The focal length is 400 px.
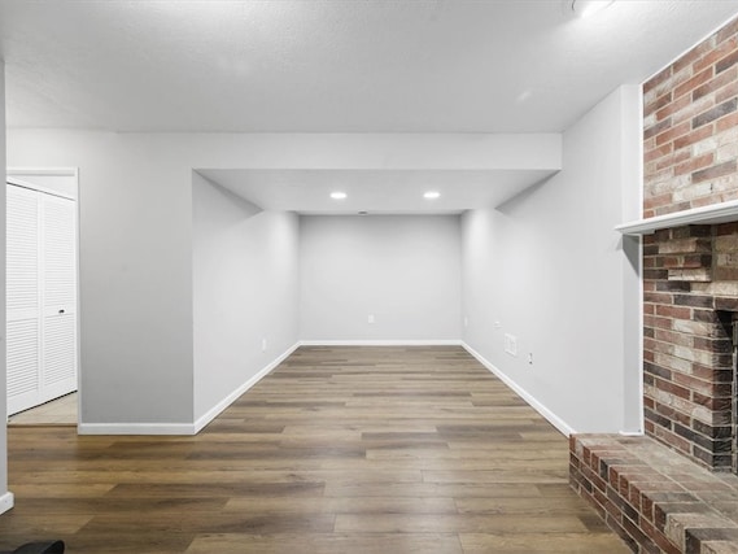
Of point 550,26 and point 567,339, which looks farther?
point 567,339

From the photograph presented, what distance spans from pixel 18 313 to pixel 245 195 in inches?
82.9

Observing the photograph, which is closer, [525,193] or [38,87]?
[38,87]

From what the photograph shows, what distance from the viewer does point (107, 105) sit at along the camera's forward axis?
251cm

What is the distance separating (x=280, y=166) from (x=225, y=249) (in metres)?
1.05

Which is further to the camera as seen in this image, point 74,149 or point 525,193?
point 525,193

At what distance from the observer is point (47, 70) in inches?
82.9

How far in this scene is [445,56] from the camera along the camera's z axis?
1.90 metres

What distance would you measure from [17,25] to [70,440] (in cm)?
260

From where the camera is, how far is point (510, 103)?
2.40m

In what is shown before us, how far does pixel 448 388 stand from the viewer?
159 inches

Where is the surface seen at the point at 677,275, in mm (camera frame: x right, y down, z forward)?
(1488, -6, 1894)

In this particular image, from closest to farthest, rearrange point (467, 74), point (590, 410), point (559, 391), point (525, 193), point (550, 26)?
point (550, 26) → point (467, 74) → point (590, 410) → point (559, 391) → point (525, 193)

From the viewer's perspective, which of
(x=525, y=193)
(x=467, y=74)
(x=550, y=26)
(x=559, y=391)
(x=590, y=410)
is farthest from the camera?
(x=525, y=193)

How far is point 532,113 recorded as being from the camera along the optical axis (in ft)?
8.36

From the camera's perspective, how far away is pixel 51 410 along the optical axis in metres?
3.53

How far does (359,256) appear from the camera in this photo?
6377 mm

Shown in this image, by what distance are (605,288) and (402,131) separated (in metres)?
1.70

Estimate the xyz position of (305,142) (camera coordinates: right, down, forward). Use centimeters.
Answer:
(-46, -99, 295)

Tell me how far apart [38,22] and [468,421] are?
3.41 metres

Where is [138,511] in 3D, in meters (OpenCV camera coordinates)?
(-1.15, 1.17, 2.02)

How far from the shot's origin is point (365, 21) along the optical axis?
166 centimetres

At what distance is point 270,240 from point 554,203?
3.24 meters
